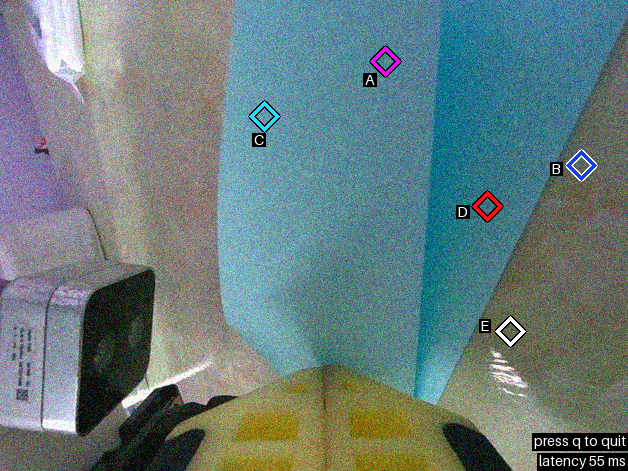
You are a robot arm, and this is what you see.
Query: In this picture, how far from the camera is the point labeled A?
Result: The estimated depth of the point labeled A from the camera is 3.4 inches.
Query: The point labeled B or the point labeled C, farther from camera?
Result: Of the two, the point labeled B and the point labeled C, the farther is the point labeled C.
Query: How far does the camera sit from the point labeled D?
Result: The estimated depth of the point labeled D from the camera is 3.2 inches.
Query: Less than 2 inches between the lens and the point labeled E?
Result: no
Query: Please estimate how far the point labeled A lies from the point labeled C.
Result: Measured point to point, the point labeled A and the point labeled C are 1.5 inches apart.
